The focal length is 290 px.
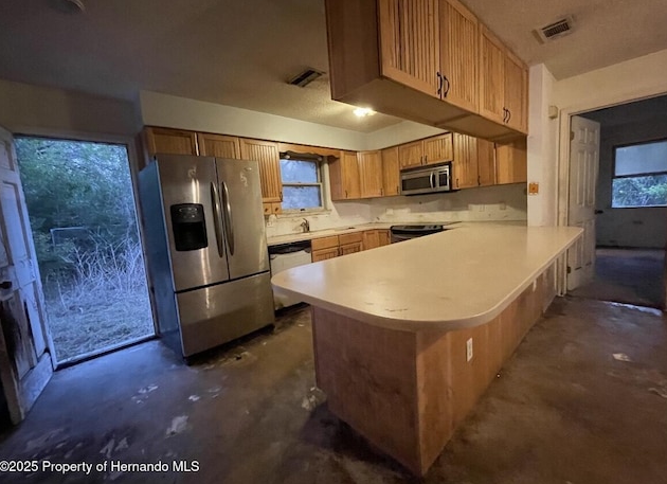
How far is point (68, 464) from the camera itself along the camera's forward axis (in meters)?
1.52

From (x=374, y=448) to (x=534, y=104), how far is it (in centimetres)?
321

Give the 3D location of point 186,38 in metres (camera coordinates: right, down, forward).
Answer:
(-0.98, -1.36, 1.95)

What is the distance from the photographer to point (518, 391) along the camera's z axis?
5.88 feet

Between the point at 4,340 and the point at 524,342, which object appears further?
the point at 524,342

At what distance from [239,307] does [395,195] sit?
9.80 feet

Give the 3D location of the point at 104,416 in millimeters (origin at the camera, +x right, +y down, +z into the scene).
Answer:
(-1473, 1123, 1869)

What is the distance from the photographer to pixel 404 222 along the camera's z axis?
4664 mm

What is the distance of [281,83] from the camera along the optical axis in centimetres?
270

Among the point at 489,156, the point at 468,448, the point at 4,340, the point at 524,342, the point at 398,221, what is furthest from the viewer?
the point at 398,221

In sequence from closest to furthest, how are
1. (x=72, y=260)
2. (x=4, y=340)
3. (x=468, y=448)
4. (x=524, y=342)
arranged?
(x=468, y=448) → (x=4, y=340) → (x=524, y=342) → (x=72, y=260)

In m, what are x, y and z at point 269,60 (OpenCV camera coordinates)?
(-0.51, -1.43, 2.30)

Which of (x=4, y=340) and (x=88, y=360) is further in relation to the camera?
(x=88, y=360)

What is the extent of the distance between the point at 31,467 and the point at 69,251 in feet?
6.36

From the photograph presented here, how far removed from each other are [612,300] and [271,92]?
4178mm

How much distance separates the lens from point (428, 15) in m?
1.51

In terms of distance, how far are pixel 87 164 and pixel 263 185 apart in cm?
169

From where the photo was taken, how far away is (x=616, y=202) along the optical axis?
227 inches

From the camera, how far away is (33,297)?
7.73 feet

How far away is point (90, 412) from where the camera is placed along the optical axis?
1923 mm

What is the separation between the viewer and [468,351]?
5.02ft

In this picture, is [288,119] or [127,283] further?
[288,119]

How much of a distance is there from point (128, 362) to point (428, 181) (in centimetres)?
388
